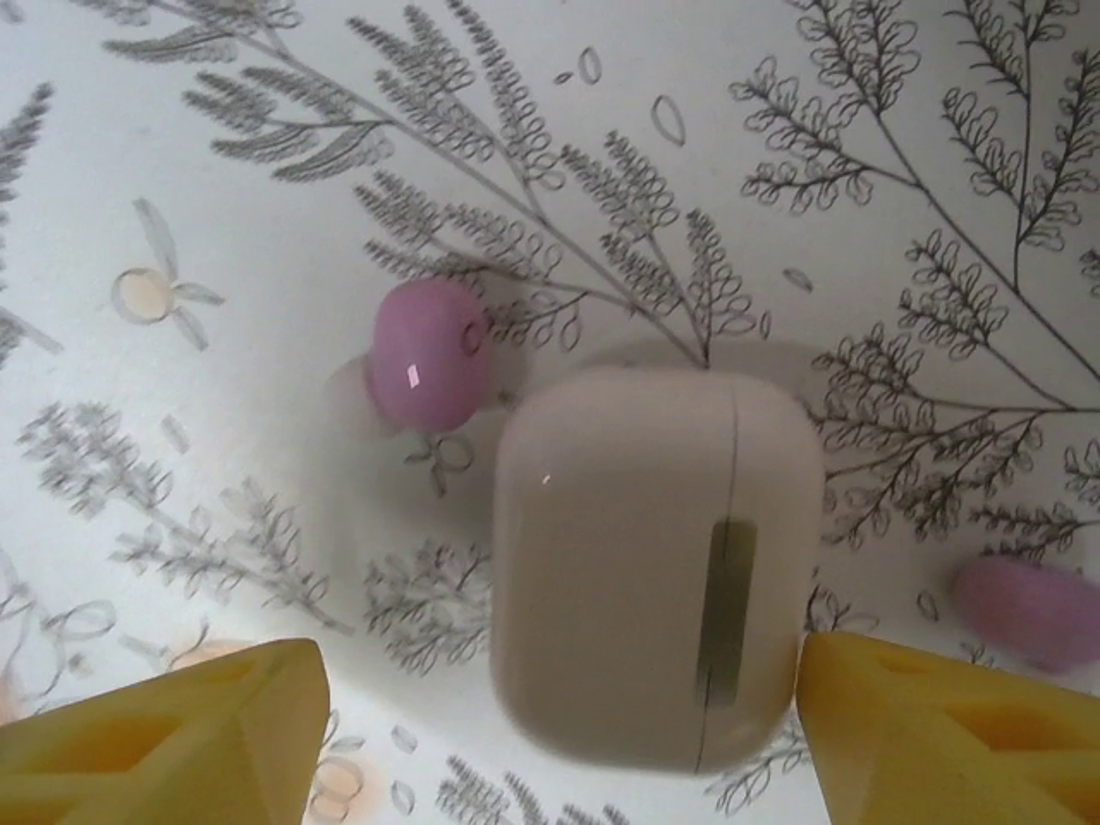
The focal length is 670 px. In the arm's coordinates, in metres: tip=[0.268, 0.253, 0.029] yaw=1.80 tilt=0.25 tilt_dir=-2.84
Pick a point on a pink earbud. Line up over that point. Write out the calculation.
Pink earbud: at (427, 353)
Spot straight below the gripper: (563, 667)
Offset right in the picture ≈ -0.017 m
Offset up in the picture ≈ 0.043 m
Picture right, in the arm's axes = (cos(yaw), sin(yaw)) = (cos(1.80), sin(1.80)) = (-0.227, 0.974)
Picture up, in the arm's axes = (-sin(yaw), cos(yaw)) = (-0.974, -0.227)
Move = offset right × picture right + offset up × picture up = -0.017 × (-0.227, 0.974) + 0.043 × (-0.974, -0.227) = (-0.038, -0.026) m
Target = tip + move = (0.268, 0.253) + (-0.038, -0.026) = (0.230, 0.227) m
Length of the move = √((-0.038)² + (-0.026)²) = 0.046 m
Lined up to begin with (within 0.02 m)? 0.046 ≥ 0.02, so no
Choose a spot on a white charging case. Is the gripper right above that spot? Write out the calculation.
White charging case: at (653, 550)
Spot straight below the gripper: (563, 667)
Offset right in the picture ≈ 0.013 m
Offset up in the picture ≈ 0.019 m
Picture right, in the arm's axes = (cos(yaw), sin(yaw)) = (cos(1.80), sin(1.80)) = (-0.227, 0.974)
Picture up, in the arm's axes = (-sin(yaw), cos(yaw)) = (-0.974, -0.227)
Move = offset right × picture right + offset up × picture up = 0.013 × (-0.227, 0.974) + 0.019 × (-0.974, -0.227) = (-0.021, 0.008) m
Target = tip + move = (0.268, 0.253) + (-0.021, 0.008) = (0.247, 0.261) m
Length of the move = √((-0.021)² + 0.008²) = 0.022 m
Lined up (within 0.02 m)? 0.022 ≥ 0.02, so no
